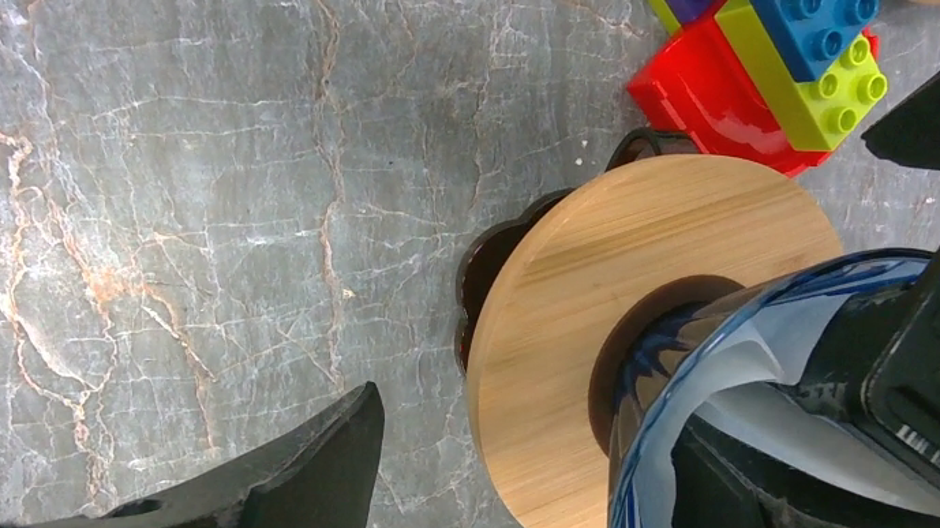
(1) Do we move right or left to line up with the round wooden collar?
Solution: Right
(2) Tell me the along-axis distance from the gripper's tips to the round wooden collar.
Solution: 3.4 centimetres
